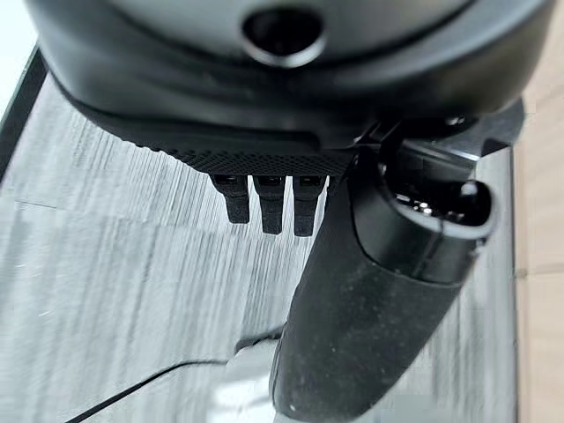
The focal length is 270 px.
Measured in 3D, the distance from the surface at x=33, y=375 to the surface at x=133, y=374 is 174 mm.
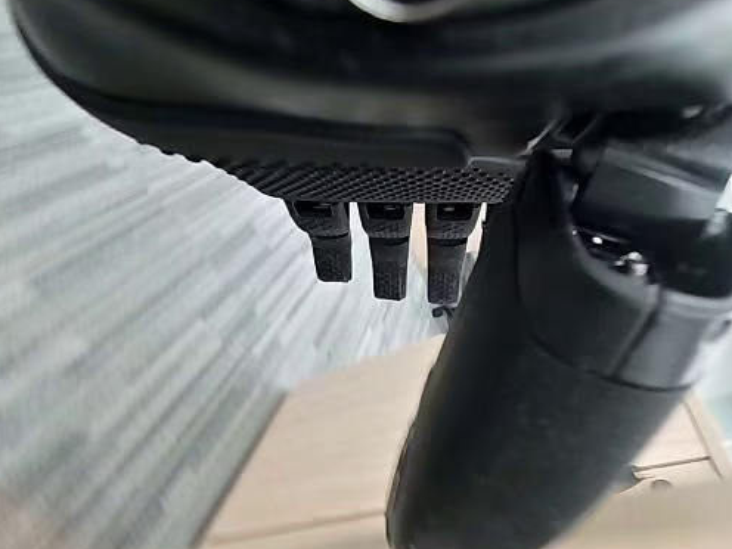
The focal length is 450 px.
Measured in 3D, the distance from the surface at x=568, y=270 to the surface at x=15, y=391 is 834 mm.
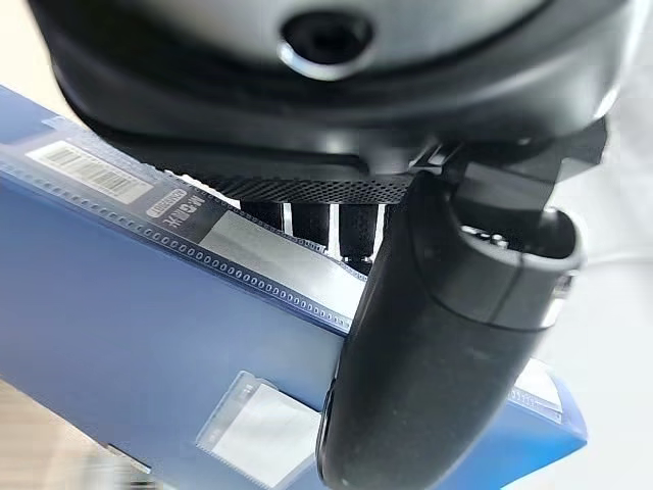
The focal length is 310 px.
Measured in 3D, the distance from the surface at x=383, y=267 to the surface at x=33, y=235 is 115 mm.
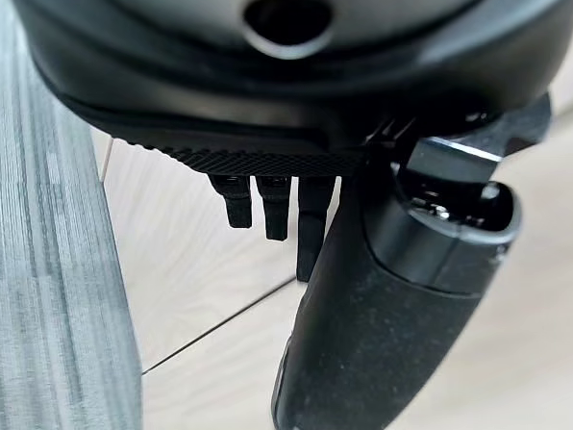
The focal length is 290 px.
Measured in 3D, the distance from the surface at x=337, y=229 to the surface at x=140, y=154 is 511 mm.
